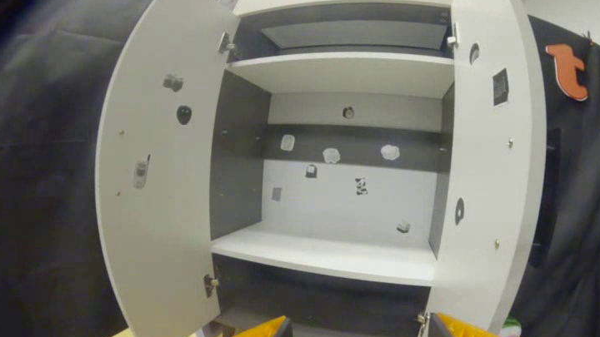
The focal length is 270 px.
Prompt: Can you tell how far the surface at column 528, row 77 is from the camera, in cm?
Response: 13.8cm

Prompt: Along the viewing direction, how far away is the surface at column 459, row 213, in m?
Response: 0.306m

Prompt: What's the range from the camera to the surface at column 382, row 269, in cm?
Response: 46.7cm

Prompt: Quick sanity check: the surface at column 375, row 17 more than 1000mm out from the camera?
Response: no

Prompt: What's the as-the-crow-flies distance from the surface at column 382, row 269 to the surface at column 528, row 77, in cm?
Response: 45.5cm

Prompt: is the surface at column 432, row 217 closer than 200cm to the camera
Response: yes

